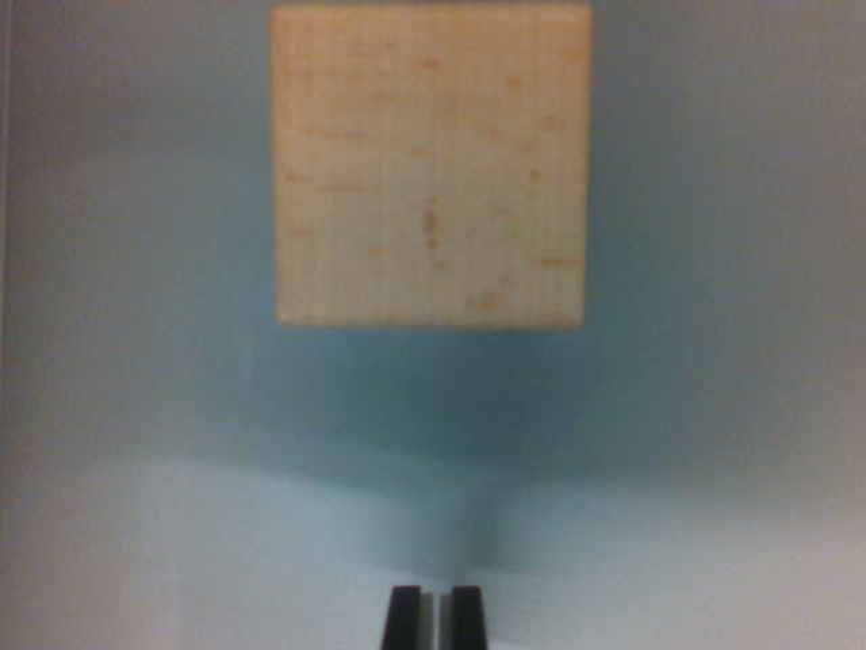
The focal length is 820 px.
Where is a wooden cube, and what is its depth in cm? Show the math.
Pixel: (430, 122)
Opposite edges: (274, 165), (586, 165)
Size in the image = 586 − 274 = 312 px
True size ≈ 4.3 cm
Depth = focal length × true size ÷ size in the image = 820 × 4.3 ÷ 312 = 11.3 cm
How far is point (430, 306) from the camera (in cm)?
11.5
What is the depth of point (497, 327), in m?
0.12
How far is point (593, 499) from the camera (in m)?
0.16
